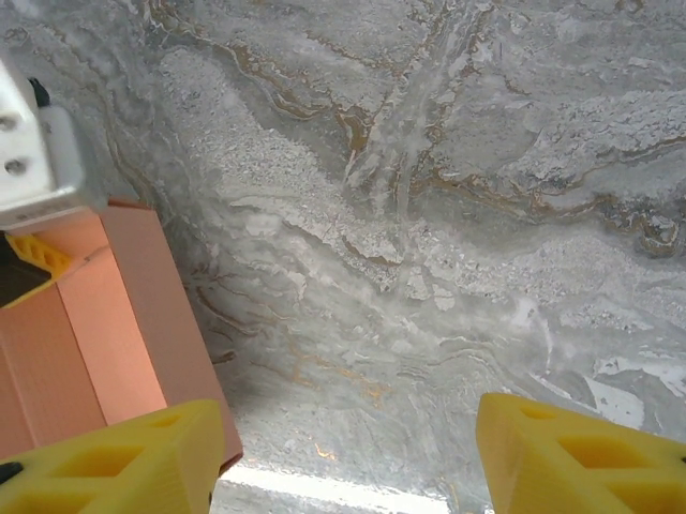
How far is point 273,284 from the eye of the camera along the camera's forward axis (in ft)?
0.89

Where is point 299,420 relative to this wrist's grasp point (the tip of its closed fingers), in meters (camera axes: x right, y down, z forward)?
(-0.029, 0.067, 0.168)

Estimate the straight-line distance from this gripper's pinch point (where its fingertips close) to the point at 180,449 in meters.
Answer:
0.04

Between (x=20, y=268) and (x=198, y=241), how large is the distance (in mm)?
104

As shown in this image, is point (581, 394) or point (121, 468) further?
point (581, 394)

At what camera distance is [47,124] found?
0.16 m

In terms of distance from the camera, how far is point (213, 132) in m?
0.29

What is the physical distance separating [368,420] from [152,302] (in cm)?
14.2

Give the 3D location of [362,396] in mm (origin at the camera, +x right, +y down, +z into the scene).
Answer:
(11, 85, 255)

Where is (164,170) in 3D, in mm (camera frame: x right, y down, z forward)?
(-127, -61, 295)

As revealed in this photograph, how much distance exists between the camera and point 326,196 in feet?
0.89

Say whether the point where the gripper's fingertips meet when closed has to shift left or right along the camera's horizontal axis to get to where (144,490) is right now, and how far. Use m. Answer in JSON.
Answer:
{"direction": "left", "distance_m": 0.031}

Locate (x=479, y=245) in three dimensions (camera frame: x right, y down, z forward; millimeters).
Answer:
(81, -7, 251)

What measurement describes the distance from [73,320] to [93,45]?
0.693 ft

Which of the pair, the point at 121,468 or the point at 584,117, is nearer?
the point at 121,468

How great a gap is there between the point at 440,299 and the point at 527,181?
0.09 meters

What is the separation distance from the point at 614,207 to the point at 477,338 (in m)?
0.11

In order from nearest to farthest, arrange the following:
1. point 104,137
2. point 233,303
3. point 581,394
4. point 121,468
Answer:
point 121,468 → point 581,394 → point 233,303 → point 104,137

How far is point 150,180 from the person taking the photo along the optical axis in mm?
296

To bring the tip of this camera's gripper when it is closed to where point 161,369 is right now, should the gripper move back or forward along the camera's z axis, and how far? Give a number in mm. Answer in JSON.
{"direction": "forward", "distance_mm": 112}

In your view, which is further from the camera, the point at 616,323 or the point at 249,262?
the point at 249,262

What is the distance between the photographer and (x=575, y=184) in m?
0.24

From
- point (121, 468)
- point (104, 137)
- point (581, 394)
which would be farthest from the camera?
point (104, 137)

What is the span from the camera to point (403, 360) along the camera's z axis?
0.830 ft

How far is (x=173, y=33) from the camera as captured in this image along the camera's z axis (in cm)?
30.5

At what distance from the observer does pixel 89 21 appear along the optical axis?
319 mm

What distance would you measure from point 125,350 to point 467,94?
25.7 cm
